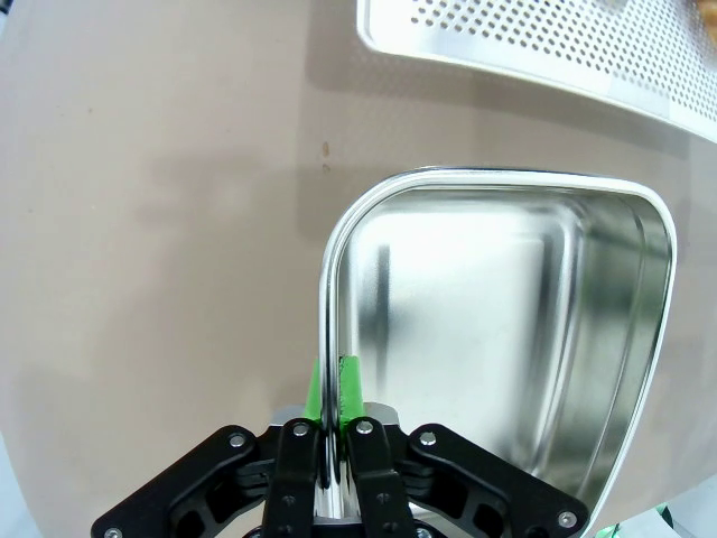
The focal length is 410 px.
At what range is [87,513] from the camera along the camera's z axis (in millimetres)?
301

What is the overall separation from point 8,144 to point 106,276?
0.522 ft

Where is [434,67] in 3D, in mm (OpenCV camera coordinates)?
(66, -164, 285)

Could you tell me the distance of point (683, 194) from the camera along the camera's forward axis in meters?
0.330

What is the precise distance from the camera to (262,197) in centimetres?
28.4

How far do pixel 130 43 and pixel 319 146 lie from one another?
181 mm

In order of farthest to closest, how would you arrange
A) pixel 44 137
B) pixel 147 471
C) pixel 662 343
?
pixel 662 343 → pixel 147 471 → pixel 44 137

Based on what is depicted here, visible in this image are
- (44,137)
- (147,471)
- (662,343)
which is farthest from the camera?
(662,343)

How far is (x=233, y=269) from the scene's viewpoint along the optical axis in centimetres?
28.9

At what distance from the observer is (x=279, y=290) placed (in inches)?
11.60

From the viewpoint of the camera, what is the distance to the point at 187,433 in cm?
30.1

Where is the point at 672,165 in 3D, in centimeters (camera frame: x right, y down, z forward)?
(34.2, -11.9, 32.3)

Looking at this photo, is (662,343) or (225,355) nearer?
(225,355)

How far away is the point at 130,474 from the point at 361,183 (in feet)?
1.056

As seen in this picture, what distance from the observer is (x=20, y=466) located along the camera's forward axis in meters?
0.286

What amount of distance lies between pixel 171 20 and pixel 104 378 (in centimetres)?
29.4

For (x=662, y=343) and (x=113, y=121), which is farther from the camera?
(x=662, y=343)

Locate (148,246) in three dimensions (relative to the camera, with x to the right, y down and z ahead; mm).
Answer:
(-150, -24, 278)

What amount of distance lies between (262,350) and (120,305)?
11.8 cm

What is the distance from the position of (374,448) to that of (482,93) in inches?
11.42

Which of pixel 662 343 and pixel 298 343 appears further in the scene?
pixel 662 343

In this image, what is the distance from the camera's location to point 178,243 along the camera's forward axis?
0.281m

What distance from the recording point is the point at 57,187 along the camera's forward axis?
0.855ft
